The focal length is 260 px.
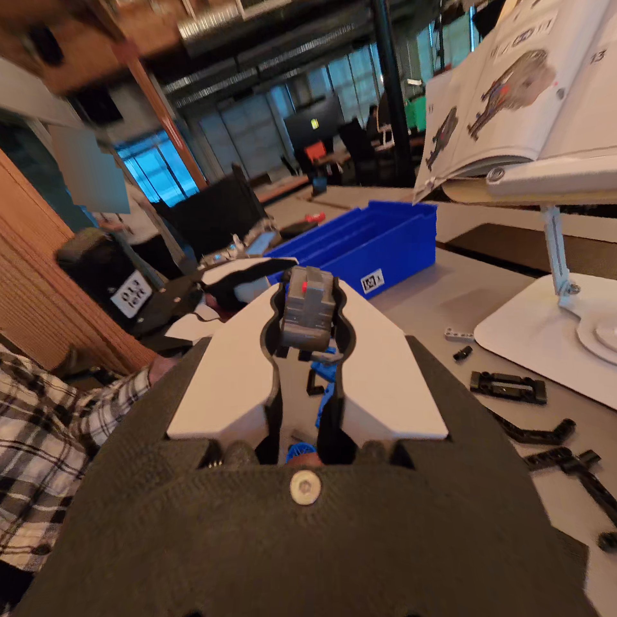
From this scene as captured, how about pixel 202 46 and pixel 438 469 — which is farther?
pixel 202 46

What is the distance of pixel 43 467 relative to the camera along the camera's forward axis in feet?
0.816

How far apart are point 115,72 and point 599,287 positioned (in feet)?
19.187

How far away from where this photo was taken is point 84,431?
309 millimetres

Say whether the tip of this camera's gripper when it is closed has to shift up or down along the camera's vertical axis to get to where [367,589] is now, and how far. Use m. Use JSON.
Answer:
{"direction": "down", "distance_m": 0.056}

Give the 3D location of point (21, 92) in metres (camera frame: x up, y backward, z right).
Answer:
(2.509, -3.005, -3.330)

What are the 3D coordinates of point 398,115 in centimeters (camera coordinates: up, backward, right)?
(64.8, -86.8, 30.2)

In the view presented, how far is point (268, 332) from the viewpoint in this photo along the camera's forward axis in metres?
0.098

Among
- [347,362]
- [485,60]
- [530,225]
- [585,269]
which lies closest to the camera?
[347,362]

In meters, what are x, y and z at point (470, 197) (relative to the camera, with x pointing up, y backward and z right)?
(0.106, -0.247, 0.155)

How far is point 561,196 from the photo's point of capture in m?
0.190

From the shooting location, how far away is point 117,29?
332.2 cm

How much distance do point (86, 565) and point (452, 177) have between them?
1.051 feet

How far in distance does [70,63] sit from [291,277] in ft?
19.117

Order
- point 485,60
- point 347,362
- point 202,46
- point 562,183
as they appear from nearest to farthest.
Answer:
point 347,362 → point 562,183 → point 485,60 → point 202,46

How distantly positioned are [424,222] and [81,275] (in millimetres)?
439

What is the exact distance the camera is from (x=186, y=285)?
26.2 cm

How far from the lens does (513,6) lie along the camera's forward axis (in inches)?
9.56

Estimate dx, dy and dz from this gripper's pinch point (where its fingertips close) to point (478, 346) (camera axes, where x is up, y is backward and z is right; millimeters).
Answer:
(-58, -145, 195)

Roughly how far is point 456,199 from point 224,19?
4.922m

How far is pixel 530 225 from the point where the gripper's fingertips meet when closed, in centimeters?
50.9

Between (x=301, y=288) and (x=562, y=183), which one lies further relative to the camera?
(x=562, y=183)

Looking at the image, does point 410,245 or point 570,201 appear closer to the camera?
point 570,201

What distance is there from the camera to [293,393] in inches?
13.65

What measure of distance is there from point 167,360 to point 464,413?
0.279 metres

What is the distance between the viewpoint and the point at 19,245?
485 millimetres

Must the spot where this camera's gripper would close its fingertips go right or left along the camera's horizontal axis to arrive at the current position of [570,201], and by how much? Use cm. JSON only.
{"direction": "right", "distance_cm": 19.0}
